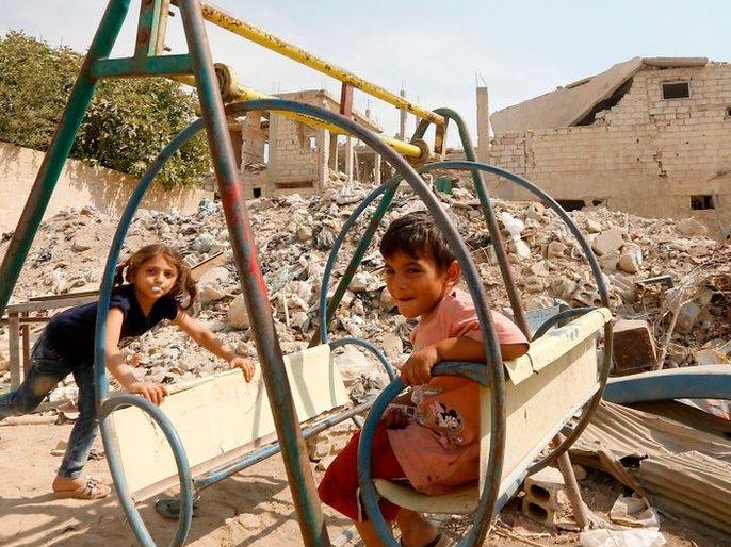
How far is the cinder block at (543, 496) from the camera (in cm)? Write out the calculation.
Opposite edges: (548, 466), (549, 527)
Physical span ≈ 25.5 cm
Span in the image = √((549 − 548)² + (527 − 466)²) = 61 px
Focal length ≈ 580 px
Depth = focal length × physical span ÷ span in the image = 580 × 25.5 ÷ 61 = 242.5 cm
